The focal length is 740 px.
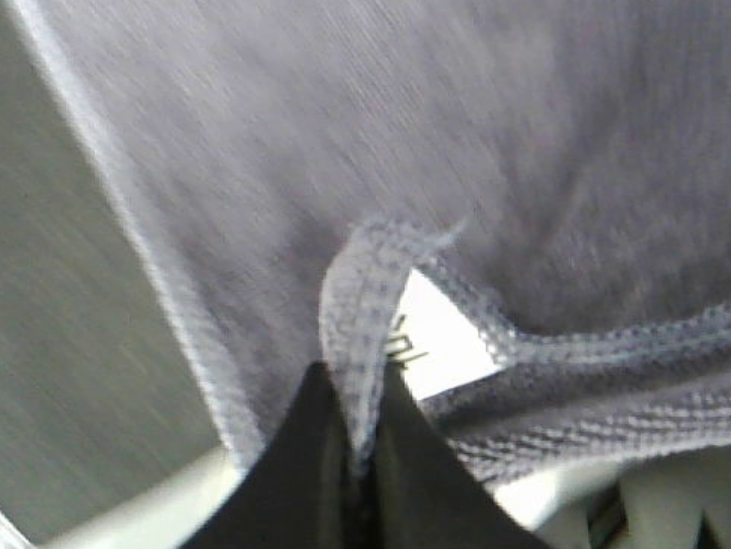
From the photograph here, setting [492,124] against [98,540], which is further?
[98,540]

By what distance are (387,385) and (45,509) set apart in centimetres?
24.2

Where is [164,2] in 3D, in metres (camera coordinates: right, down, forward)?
(-0.058, -0.078, 0.209)

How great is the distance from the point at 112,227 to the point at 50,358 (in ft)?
0.193

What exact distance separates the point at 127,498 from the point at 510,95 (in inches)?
8.21

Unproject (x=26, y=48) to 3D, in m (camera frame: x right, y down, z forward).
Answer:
(-0.102, -0.068, 0.219)

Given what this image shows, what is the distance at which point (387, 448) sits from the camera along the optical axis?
0.091 metres

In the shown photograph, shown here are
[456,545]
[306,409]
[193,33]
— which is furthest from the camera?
[193,33]

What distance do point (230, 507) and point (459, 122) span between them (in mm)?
164

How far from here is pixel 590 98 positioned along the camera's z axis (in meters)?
0.216

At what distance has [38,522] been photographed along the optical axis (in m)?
0.302

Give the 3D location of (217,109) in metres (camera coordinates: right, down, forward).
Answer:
(-0.045, -0.050, 0.222)

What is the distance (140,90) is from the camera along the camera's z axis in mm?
222

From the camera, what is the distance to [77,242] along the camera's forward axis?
0.808ft

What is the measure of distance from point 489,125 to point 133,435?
172 mm

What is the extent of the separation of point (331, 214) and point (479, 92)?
5.9cm

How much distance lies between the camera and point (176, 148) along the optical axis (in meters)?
0.229

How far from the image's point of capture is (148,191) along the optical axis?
0.237 metres

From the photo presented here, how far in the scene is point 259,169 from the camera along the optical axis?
0.753 ft

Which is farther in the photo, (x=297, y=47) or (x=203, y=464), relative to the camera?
(x=203, y=464)

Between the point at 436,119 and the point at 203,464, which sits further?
the point at 203,464

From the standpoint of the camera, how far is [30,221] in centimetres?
24.4

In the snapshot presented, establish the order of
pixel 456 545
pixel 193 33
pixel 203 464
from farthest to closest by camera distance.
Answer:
pixel 203 464, pixel 193 33, pixel 456 545
